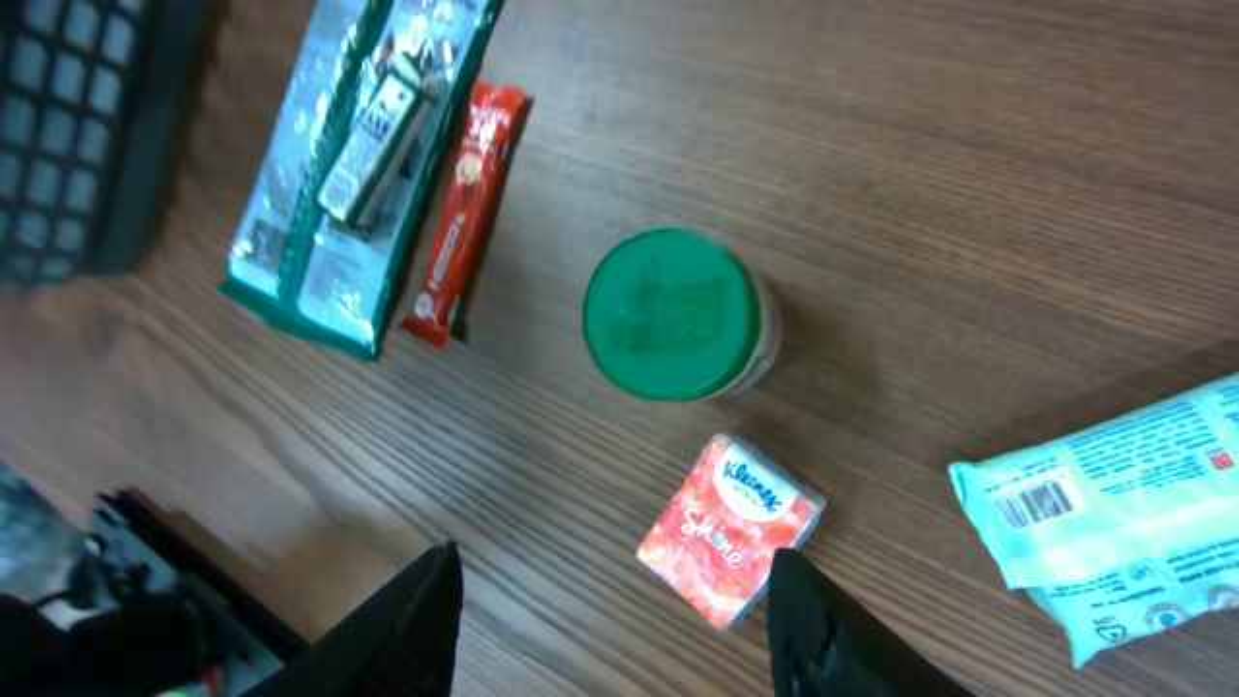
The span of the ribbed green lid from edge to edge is 6.7cm.
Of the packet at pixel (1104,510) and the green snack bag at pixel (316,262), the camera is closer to the packet.
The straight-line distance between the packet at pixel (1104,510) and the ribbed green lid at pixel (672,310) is 17.2cm.
